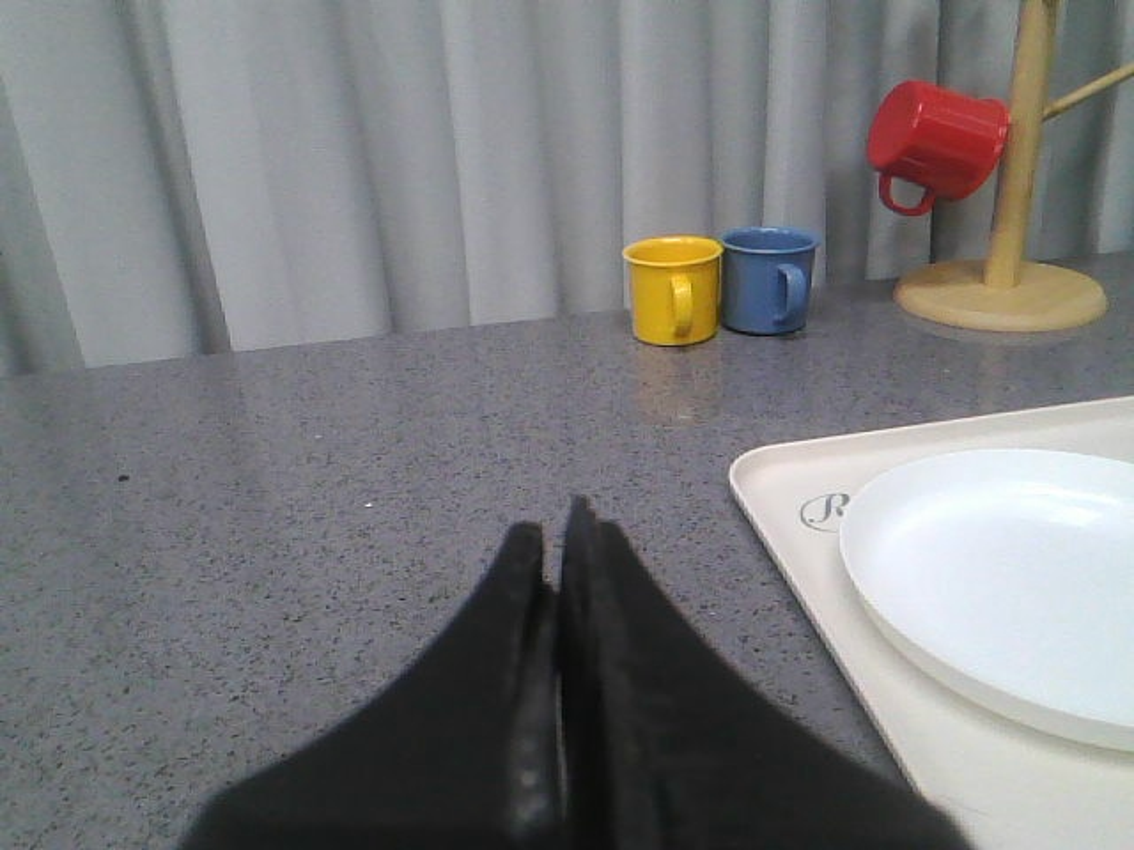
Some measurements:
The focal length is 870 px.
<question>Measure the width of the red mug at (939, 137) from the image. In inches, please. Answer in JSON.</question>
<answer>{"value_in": 3.6}</answer>
